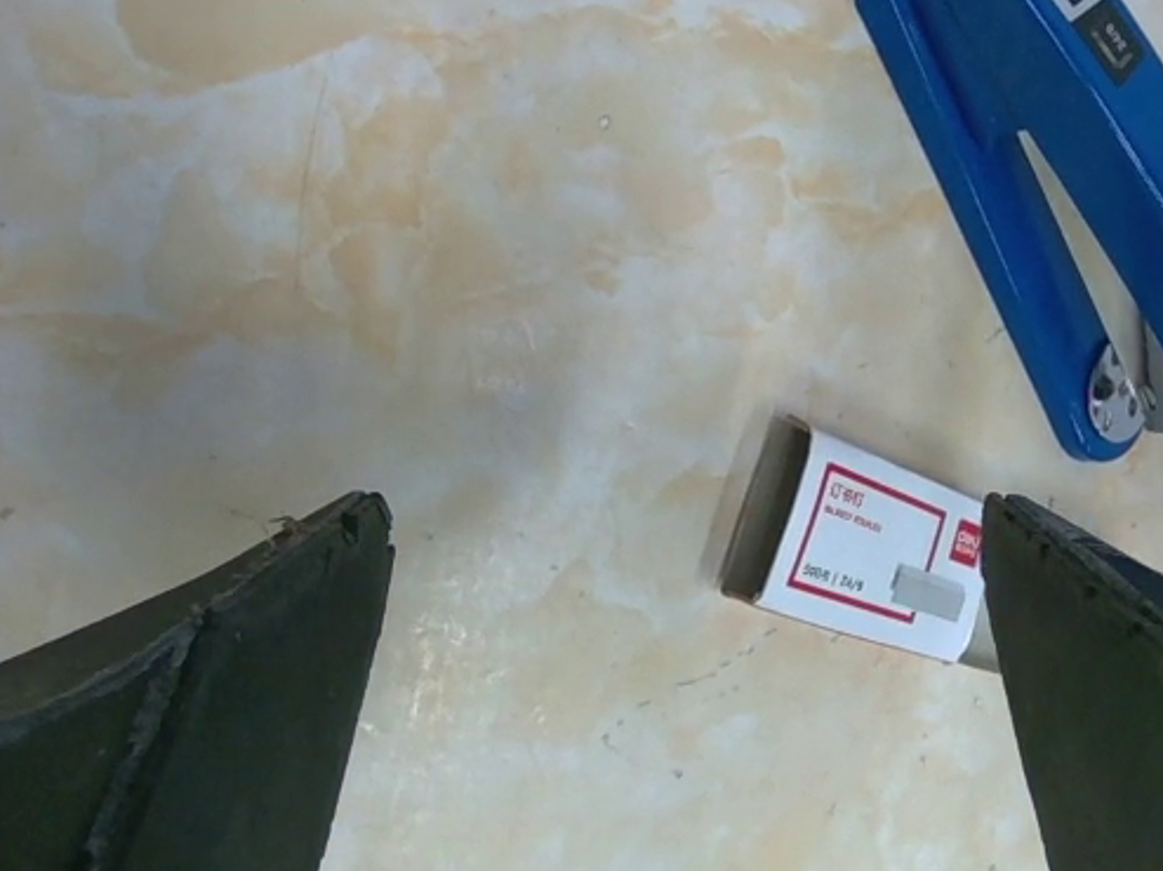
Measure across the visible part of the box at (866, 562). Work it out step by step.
True size: about 3.7 cm
Edge pixels: (843, 632), (898, 467)
Size in pixels = sqrt((898 - 843)^2 + (632 - 467)^2) = 174 px
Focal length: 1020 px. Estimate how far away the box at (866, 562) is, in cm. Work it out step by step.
Distance from the camera = focal length * true size / size in pixels = 1020 * 3.7 / 174 = 21.7 cm
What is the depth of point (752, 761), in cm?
22.4
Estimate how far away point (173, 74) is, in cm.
14.8
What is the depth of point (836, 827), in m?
0.241
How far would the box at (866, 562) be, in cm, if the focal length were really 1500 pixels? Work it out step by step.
Distance from the camera = focal length * true size / size in pixels = 1500 * 3.7 / 174 = 31.9 cm
